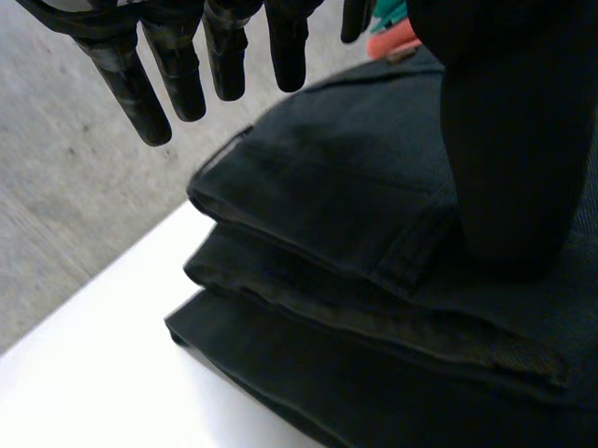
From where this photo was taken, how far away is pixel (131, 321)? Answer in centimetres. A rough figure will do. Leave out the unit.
29
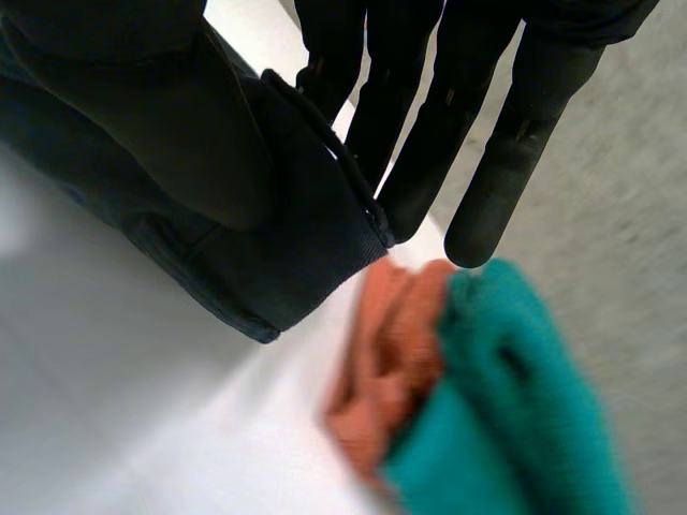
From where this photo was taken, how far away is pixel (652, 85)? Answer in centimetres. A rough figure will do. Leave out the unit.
50
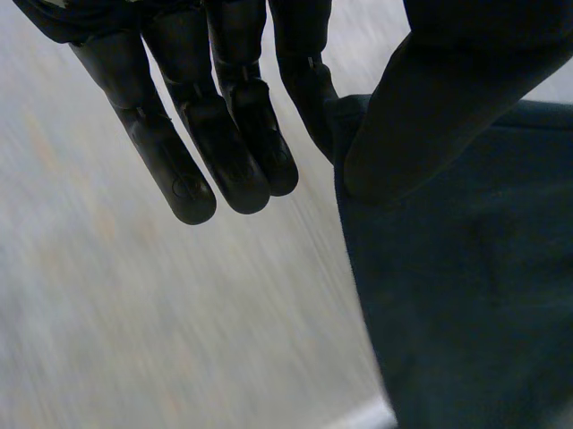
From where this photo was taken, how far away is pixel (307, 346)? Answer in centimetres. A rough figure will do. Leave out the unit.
56
